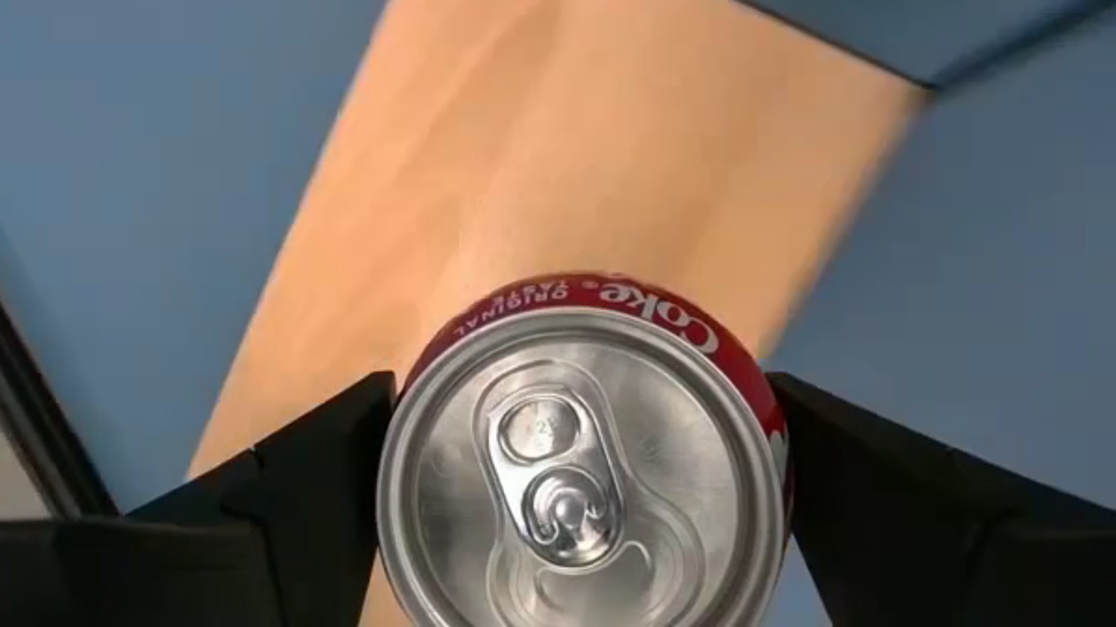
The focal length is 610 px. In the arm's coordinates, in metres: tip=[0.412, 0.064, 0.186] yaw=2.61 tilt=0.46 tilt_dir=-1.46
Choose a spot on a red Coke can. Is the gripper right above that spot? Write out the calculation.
Red Coke can: pixel (586, 469)
Going straight down, the gripper lands at: (580, 403)
Offset right in the image ≈ 0.005 m
Offset up in the image ≈ -0.006 m
Image right, in the arm's axes = (cos(yaw), sin(yaw)) = (cos(2.61), sin(2.61)) = (-0.862, 0.507)
Image up, in the arm's axes = (-sin(yaw), cos(yaw)) = (-0.507, -0.862)
Move = offset right × image right + offset up × image up = 0.005 × (-0.862, 0.507) + (-0.006) × (-0.507, -0.862) = (-0.001, 0.008) m
Goal = tip + move = (0.412, 0.064) + (-0.001, 0.008) = (0.411, 0.072) m
Distance to move = √((-0.001)² + 0.008²) = 0.008 m
Lined up (within 0.02 m)? 0.008 < 0.02, so yes
